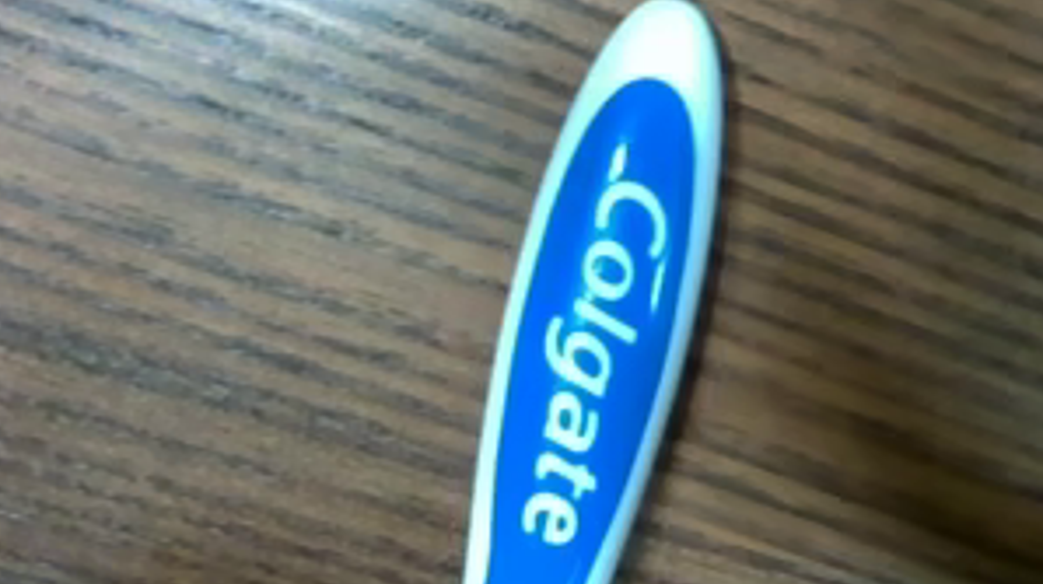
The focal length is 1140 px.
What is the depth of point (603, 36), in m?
0.086
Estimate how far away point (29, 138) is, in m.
0.088
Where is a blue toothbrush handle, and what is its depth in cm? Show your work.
Location: (607, 295)
Opposite edges: (480, 439), (646, 481)
Size in pixels = sqrt((646 - 480)^2 + (481 - 439)^2) = 171 px
Real size ≈ 1.3 cm
Depth = focal length * real size / size in pixels = 1140 * 1.3 / 171 = 8.7 cm
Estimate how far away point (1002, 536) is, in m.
0.095
